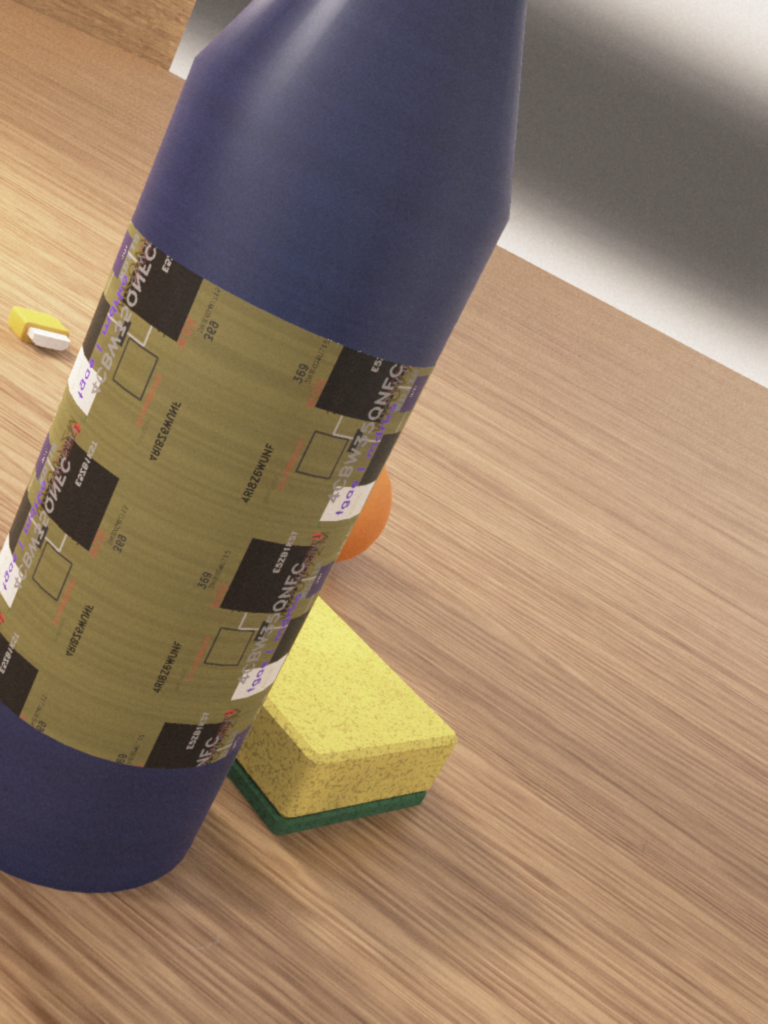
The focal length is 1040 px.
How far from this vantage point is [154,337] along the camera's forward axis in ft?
0.696

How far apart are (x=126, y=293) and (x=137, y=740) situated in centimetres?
10.1

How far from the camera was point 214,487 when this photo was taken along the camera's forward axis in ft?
0.711

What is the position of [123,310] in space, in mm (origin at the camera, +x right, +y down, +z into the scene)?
(-54, -42, 218)

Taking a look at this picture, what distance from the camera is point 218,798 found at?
31.2 centimetres

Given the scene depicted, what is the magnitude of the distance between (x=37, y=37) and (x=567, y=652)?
3.082 m

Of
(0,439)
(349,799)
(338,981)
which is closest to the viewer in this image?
(338,981)

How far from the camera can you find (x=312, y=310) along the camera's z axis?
0.205m

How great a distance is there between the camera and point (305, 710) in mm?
319

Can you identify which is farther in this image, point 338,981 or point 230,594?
point 338,981

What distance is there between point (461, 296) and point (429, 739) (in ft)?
0.543

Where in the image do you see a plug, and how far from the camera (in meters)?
(38, 329), 0.597 meters

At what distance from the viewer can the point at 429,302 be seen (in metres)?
0.216

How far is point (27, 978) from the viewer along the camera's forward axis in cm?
22.7

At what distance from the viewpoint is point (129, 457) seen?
21.8 centimetres

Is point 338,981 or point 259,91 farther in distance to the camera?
point 338,981

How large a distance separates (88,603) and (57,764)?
0.136 feet

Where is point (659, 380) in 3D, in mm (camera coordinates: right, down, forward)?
(623, -297, 2355)
